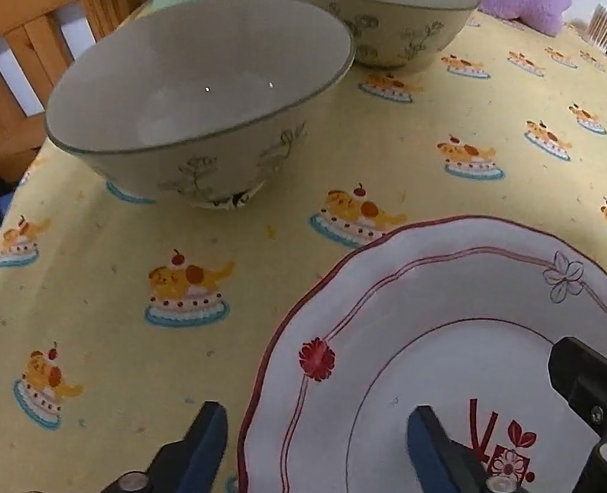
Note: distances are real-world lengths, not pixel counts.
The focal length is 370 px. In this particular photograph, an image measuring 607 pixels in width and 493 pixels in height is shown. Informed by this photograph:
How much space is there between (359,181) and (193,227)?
0.274ft

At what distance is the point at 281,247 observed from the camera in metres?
0.17

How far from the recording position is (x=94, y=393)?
129 millimetres

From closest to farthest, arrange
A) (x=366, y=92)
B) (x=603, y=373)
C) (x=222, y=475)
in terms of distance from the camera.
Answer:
(x=603, y=373)
(x=222, y=475)
(x=366, y=92)

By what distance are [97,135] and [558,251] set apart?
0.20 m

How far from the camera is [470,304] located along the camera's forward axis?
133 millimetres

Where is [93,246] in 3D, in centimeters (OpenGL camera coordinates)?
(-10.5, 0.4, -16.6)

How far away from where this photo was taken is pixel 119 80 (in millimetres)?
153

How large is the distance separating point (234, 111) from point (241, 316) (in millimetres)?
97

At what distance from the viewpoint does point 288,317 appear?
0.377 ft

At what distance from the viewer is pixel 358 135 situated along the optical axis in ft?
0.67

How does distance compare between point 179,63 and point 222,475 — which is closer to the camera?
point 222,475

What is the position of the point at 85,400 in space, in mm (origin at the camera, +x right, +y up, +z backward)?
(-93, -60, -127)

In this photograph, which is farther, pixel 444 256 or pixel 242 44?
pixel 242 44

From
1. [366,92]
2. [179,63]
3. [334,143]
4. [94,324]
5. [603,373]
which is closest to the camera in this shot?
[603,373]

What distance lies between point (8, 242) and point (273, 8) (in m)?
0.19

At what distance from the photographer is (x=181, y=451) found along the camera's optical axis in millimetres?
81

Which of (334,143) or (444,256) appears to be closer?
(444,256)

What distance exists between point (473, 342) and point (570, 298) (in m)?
0.05

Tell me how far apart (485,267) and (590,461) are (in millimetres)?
92

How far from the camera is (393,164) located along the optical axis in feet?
0.63

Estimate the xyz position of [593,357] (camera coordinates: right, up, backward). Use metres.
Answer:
(0.087, -0.029, -0.083)

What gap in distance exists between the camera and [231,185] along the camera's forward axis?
0.13 metres
